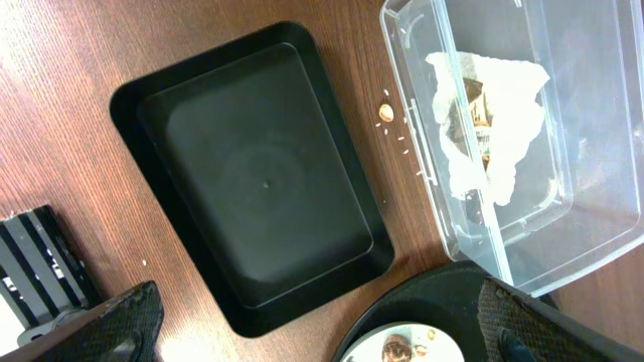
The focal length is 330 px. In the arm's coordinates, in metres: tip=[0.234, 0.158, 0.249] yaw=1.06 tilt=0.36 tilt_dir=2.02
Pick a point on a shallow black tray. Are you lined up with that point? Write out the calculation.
Shallow black tray: pixel (228, 121)
Going straight down, the gripper lands at: (269, 175)
Offset right in the image ≈ -0.040 m
Offset up in the image ≈ 0.055 m
Image right, in the arm's axes = (cos(yaw), sin(yaw)) = (cos(1.06), sin(1.06)) = (0.489, 0.872)
Image up, in the arm's axes = (-sin(yaw), cos(yaw)) = (-0.872, 0.489)
Move = offset right * image right + offset up * image up = -0.040 * (0.489, 0.872) + 0.055 * (-0.872, 0.489) = (-0.068, -0.008) m
Target = tip + move = (0.234, 0.158) + (-0.068, -0.008) = (0.166, 0.150) m
Length of the move = sqrt((-0.068)^2 + (-0.008)^2) = 0.068 m
Lined up (within 0.02 m)? 0.068 >= 0.02, so no
